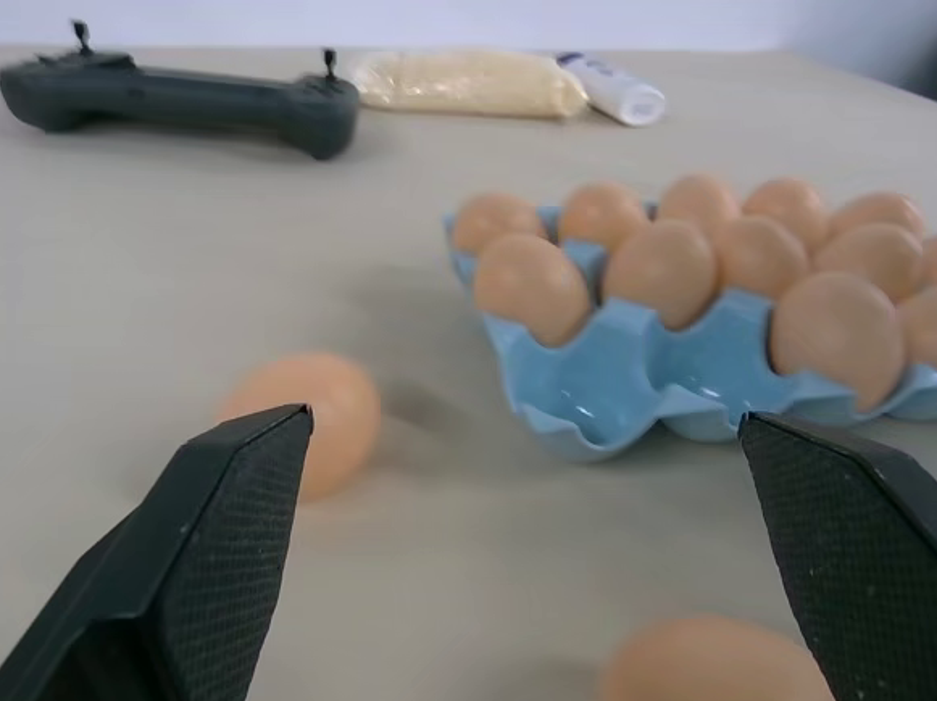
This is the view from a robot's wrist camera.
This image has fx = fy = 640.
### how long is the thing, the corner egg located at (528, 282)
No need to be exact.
4 cm.

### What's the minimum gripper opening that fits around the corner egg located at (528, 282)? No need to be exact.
3 cm.

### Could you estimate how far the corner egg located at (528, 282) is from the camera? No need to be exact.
21 cm.

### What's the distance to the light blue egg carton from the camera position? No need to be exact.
21 cm.

